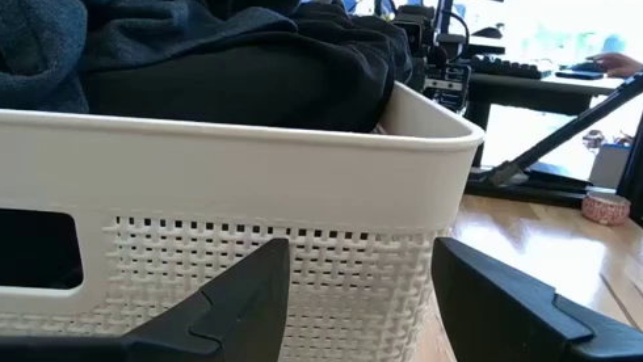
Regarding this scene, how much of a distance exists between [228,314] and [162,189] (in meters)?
0.052

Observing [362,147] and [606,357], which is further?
[362,147]

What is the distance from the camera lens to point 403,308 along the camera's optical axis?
0.417 feet

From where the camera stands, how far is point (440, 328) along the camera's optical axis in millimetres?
387

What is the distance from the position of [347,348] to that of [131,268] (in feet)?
0.226

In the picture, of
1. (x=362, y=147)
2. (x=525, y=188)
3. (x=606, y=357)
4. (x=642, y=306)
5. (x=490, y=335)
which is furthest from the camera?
(x=525, y=188)

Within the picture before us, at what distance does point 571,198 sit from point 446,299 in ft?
2.424

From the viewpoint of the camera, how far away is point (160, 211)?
11.0cm

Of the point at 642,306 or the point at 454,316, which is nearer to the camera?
the point at 454,316

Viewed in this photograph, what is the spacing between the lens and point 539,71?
3.127 feet

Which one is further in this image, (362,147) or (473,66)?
(473,66)

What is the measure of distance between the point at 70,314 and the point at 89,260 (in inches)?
0.89

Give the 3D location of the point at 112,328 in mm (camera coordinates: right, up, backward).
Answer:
(-63, -45, -126)

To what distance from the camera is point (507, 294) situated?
0.236 feet

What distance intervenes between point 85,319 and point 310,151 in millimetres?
86

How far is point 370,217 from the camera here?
11.3 centimetres

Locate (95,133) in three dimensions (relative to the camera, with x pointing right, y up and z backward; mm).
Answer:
(-54, 11, -100)

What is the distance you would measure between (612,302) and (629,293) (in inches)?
1.55

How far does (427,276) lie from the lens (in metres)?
0.124

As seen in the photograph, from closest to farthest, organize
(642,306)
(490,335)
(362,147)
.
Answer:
(490,335)
(362,147)
(642,306)

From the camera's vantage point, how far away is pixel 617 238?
2.030 feet

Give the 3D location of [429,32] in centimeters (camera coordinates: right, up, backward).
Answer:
(14.5, 19.9, -57.1)

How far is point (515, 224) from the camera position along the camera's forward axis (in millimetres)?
634
